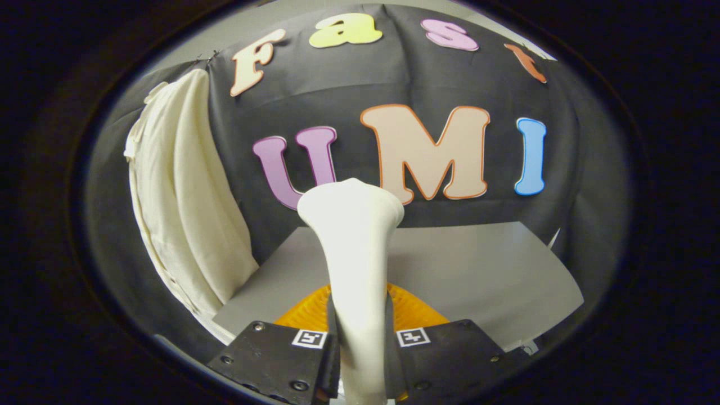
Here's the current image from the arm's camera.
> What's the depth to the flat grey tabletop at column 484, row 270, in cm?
24.3 cm
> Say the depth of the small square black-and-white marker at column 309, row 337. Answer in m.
0.059 m
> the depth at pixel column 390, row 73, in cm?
34.9 cm
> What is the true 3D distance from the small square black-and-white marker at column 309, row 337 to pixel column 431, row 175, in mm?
490 mm
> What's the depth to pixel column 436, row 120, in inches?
15.5 in
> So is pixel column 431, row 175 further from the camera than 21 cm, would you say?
yes
